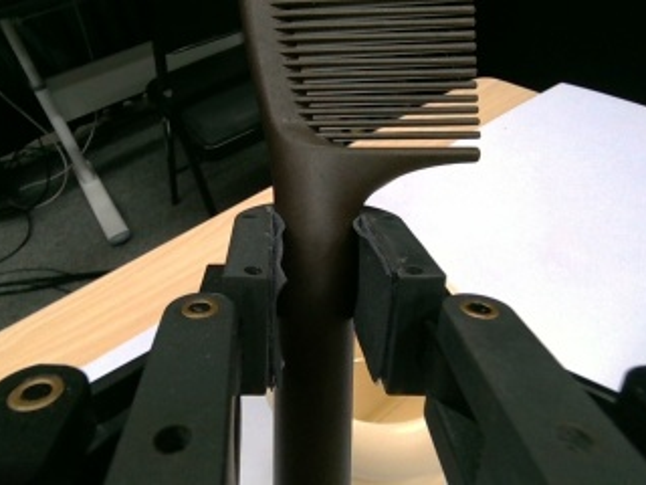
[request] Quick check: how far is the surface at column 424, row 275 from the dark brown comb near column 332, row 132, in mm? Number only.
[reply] 42
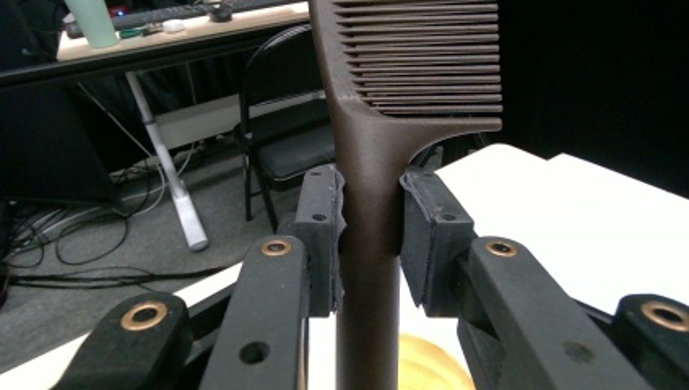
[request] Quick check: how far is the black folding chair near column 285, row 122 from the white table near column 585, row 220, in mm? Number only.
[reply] 931
